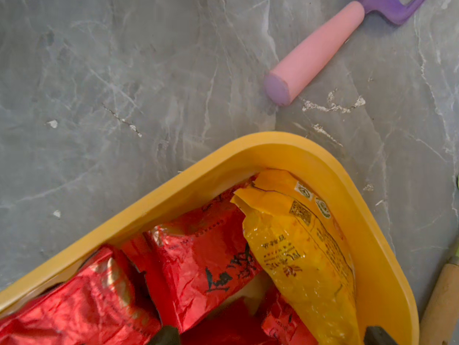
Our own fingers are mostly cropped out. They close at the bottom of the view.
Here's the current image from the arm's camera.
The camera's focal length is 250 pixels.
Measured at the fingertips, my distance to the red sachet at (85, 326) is 7.8 cm.
